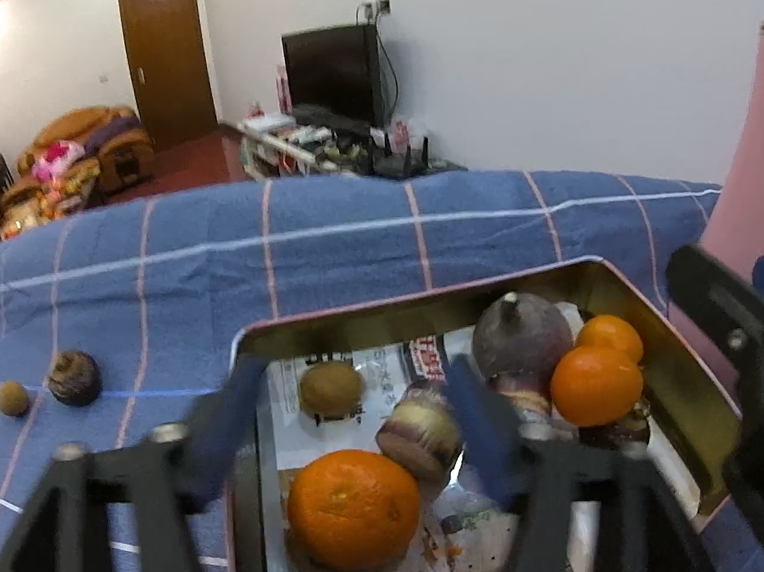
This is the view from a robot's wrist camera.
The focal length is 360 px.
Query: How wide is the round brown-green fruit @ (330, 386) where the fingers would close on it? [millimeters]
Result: 28 mm
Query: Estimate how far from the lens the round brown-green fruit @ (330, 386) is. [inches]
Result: 6.0 in
